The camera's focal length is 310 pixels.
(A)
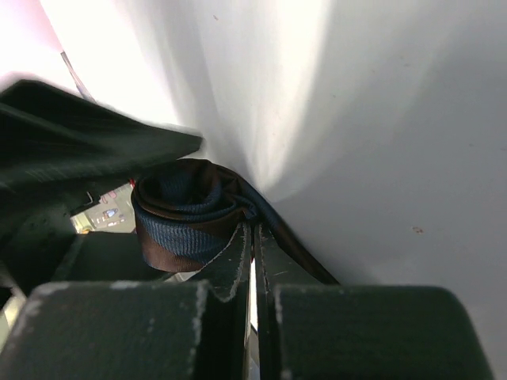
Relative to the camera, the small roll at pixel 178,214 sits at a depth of 13.8 cm.
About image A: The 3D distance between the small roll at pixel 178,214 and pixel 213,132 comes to 4.5 cm.
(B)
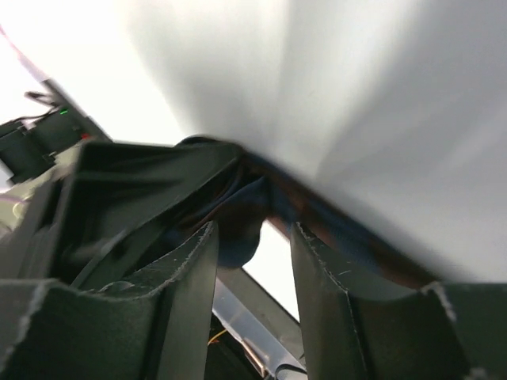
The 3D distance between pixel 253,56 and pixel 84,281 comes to 11.1 cm.
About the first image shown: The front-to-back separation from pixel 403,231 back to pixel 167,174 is 6.9 cm.
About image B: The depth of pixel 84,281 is 11.6 cm.
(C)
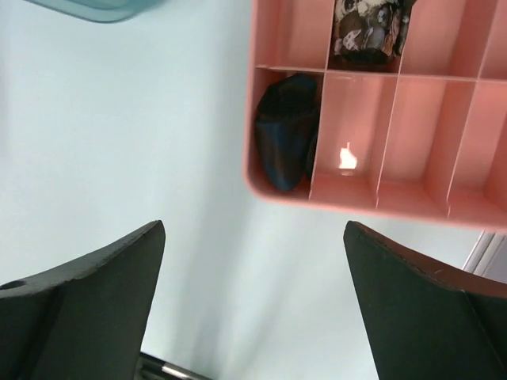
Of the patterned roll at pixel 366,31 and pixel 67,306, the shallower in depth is pixel 67,306.
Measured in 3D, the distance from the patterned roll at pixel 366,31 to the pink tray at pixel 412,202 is 15.6 cm.
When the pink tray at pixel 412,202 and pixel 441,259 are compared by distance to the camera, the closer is the pink tray at pixel 412,202.
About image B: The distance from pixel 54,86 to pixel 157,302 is 65.6 cm.
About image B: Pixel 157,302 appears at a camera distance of 6.1 cm.
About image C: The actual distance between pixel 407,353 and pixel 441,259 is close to 31.0 cm.
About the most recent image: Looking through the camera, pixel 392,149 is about 32.4 cm away.
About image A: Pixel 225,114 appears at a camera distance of 13.3 cm.
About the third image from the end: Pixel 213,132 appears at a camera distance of 15.4 cm.
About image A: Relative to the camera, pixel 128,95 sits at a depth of 28.4 cm.
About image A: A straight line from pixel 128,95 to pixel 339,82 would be 26.1 cm long.
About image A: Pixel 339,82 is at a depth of 7.2 cm.
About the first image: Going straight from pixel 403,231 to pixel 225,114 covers 8.6 cm.
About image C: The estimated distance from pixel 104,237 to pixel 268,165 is 30.4 cm.
